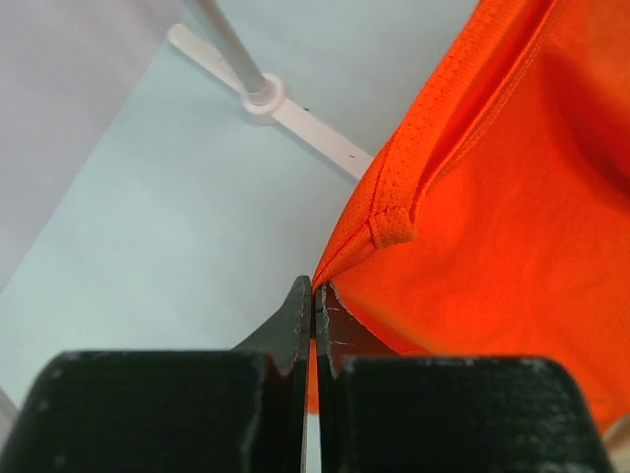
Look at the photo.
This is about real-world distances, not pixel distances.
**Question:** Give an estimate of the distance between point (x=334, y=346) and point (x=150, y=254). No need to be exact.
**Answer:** 474 millimetres

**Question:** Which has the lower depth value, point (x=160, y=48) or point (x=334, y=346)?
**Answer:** Point (x=334, y=346).

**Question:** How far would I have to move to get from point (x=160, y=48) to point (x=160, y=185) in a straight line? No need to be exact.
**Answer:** Around 208 millimetres, point to point.

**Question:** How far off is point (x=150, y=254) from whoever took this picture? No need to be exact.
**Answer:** Depth: 499 millimetres.

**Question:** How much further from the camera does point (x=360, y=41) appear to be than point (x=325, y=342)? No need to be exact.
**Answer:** It's 385 millimetres deeper.

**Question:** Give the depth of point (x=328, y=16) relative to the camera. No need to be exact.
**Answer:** It's roughly 487 millimetres from the lens.

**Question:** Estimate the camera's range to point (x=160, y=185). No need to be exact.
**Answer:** Somewhere near 512 millimetres.

